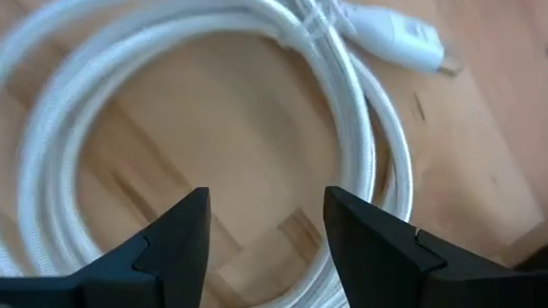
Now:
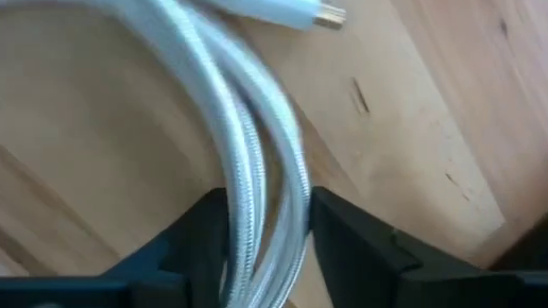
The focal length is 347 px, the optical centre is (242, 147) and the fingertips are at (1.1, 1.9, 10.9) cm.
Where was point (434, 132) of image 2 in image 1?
[481, 140]
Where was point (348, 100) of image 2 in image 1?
[409, 110]
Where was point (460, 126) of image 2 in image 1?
[505, 137]
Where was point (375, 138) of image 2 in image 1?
[429, 142]
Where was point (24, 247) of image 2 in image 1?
[155, 211]
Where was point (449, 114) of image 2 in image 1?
[495, 125]
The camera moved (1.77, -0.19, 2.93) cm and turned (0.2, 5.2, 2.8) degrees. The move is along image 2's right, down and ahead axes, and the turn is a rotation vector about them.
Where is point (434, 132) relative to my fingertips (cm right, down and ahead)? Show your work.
Match in image 1: (481, 140)
Lens distortion: small
With the camera's turn undone = (481, 140) rotated by (-0.2, -5.2, -2.8) degrees = (437, 131)
Disparity in x = 437 - 434 = 3 px, too small to triangulate
Estimated depth ~ 11.6 cm
Right of the camera = (x - centre x) * depth / focal length = (434 - 242) * 11.6 / 347 = 6.4 cm
Down from the camera = (y - centre y) * depth / focal length = (132 - 147) * 11.6 / 347 = -0.5 cm
From the fingertips = (right, down, depth) - fingertips = (6.4, -0.5, 11.6) - (1.1, 1.9, 10.9) = (5.3, -2.4, 0.7) cm
If I closed now, would that point be between the fingertips? no
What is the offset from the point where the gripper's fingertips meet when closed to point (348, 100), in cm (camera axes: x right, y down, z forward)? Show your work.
Match in image 1: (409, 110)
Lens distortion: small
With the camera's turn undone = (409, 110) rotated by (-0.2, -5.2, -2.8) degrees = (370, 106)
Disparity in x = 370 - 348 = 22 px
Pixels from centre = 370 - 242 = 128 px
Depth = (focal length * move right - pixels from centre * move ahead) / disparity = (347 * 1.77 - 128 * 2.93) / 22 = (614.19 - 375.04) / 22 = 239.15 / 22 = 10.9 cm
Right of the camera = (x - centre x) * depth / focal length = (348 - 242) * 10.9 / 347 = 3.3 cm
Down from the camera = (y - centre y) * depth / focal length = (100 - 147) * 10.9 / 347 = -1.5 cm
From the fingertips = (right, down, depth) - fingertips = (3.3, -1.5, 10.9) - (1.1, 1.9, 10.9) = (2.2, -3.4, 0.0) cm
If I closed now, would that point be between the fingertips? no
